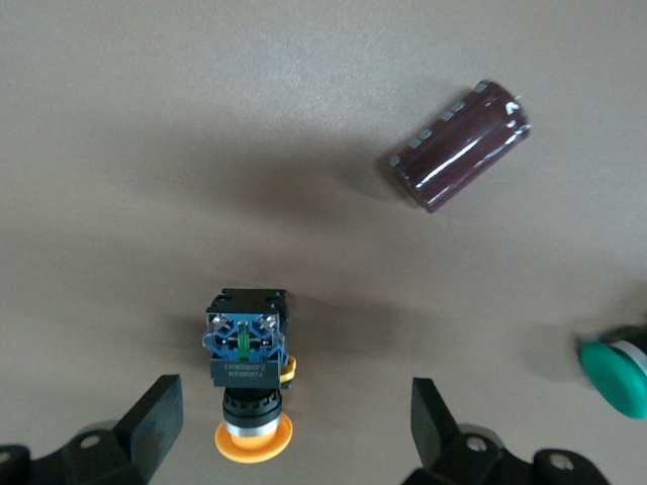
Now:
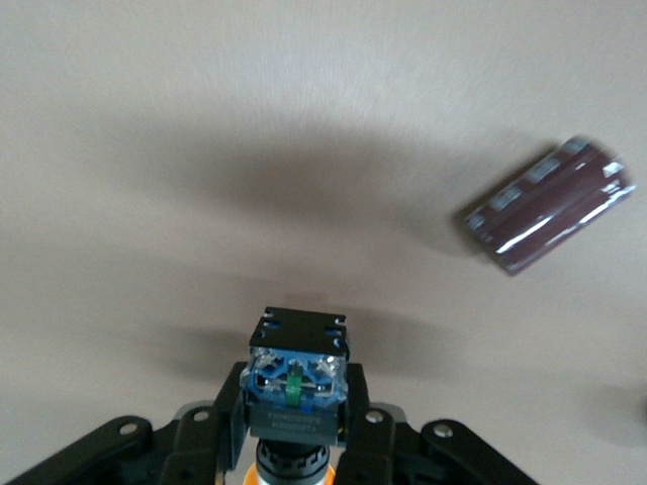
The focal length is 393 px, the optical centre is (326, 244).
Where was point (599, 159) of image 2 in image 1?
[503, 96]
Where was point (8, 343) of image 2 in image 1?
out of view
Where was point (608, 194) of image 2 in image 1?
[511, 130]
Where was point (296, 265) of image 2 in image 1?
[239, 214]
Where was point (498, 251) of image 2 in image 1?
[416, 187]
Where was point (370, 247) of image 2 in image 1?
[306, 194]
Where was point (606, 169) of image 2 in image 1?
[508, 106]
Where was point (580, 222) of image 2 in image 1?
[488, 157]
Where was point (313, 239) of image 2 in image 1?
[253, 189]
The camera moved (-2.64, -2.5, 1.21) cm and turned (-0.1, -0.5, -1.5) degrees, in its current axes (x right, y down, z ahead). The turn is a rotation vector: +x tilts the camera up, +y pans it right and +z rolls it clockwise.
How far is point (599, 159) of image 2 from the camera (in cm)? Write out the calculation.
Match in image 1: (503, 96)
Lens distortion: small
Corrected for the turn = (503, 96) rotated by (0.1, 0.5, 1.5) degrees = (511, 99)
Shift in x = 511 - 599 = -88 px
Pixels from centre = 511 - 326 = 185 px
Depth = (focal length * move right - pixels from centre * move ahead) / shift = (393 * (-2.64) - 185 * 1.21) / (-88) = (-1037.52 - 223.85) / (-88) = -1261.37 / (-88) = 14.3 cm
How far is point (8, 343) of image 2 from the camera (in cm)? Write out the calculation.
Match in image 1: out of view, so can't triangulate
Depth by eye ~ 18.9 cm
